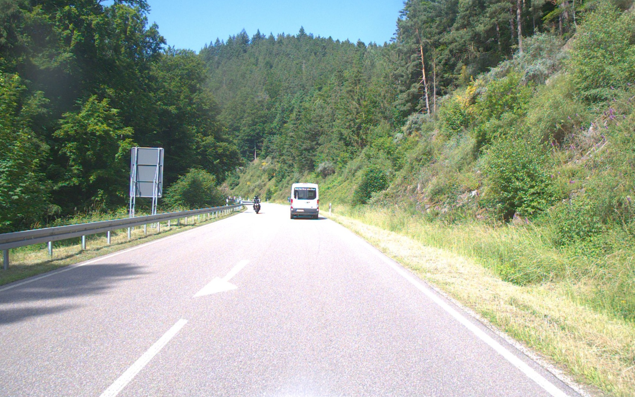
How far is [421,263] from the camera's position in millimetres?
12696

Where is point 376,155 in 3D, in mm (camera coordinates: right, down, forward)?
(7196, -5007, 65994)

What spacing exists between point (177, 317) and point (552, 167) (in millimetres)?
14302

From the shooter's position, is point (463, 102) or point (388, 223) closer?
point (388, 223)

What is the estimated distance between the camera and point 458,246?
1525 centimetres

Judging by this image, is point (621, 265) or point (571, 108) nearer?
point (621, 265)

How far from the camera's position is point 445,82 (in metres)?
78.9

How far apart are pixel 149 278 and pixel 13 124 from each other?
938 centimetres

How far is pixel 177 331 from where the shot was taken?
631 centimetres

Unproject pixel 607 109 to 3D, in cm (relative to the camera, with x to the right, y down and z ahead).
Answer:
(1055, -307, 1968)

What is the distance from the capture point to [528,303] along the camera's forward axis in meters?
7.65

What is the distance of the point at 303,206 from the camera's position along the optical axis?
37451 millimetres

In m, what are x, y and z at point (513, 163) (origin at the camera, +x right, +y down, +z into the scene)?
(6.27, -1.06, 17.34)

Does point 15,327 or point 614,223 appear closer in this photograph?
point 15,327

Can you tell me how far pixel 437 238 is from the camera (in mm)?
17801

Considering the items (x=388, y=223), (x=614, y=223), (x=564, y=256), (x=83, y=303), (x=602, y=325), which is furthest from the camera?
(x=388, y=223)

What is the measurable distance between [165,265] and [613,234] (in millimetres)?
10139

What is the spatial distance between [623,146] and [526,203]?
305 centimetres

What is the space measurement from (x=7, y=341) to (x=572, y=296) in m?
7.77

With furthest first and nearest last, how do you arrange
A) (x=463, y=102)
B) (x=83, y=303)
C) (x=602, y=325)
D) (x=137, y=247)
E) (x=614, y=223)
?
(x=463, y=102) > (x=137, y=247) > (x=614, y=223) > (x=83, y=303) > (x=602, y=325)

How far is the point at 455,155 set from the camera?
3350 cm

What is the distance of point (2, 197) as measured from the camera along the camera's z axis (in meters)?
16.0

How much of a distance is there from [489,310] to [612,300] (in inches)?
80.0
